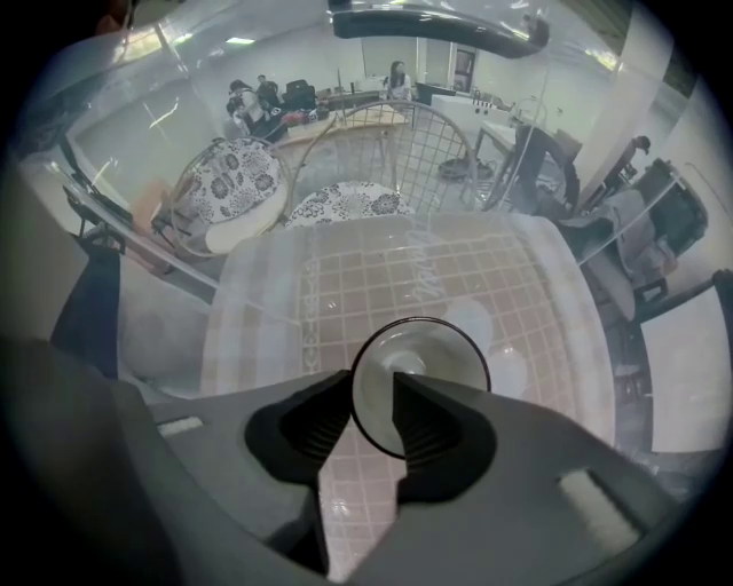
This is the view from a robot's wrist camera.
Q1. Depth ordering question: the spot at 276,183 in front of the spot at 305,250 relative to the camera?
A1. nope

Q2. Using depth, how far is the spot at 293,321 from the spot at 222,235? Reply in plain English.
A2. Somewhere around 65.4 centimeters.

Q3. depth of the spot at 515,243
Reply in plain English.
A3. Roughly 22.8 centimeters.

Q4. Can you tell if the spot at 293,321 is more than 16 centimeters away from the camera?
A4. yep

Q5. The spot at 222,235 or the spot at 530,278, farther from camera? Reply in plain English.
A5. That's the spot at 222,235.

Q6. Is the separation between the spot at 512,321 and the camera under 40 centimeters?
A6. yep

